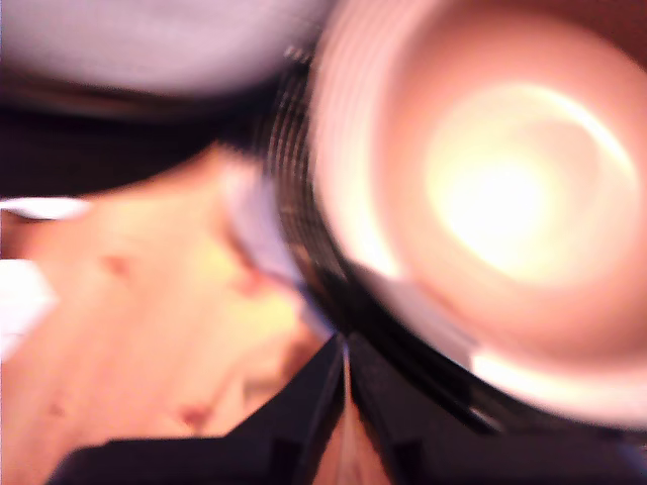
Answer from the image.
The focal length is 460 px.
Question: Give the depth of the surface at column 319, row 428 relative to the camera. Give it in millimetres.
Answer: 89 millimetres

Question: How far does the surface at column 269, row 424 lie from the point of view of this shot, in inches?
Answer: 3.3 inches

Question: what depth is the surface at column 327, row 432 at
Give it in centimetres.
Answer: 9.8 centimetres

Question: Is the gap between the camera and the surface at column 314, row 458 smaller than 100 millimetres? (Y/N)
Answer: Y

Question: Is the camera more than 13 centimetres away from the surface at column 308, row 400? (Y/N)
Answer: N

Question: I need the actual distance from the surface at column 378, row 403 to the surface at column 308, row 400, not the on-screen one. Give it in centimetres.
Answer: 1.4 centimetres

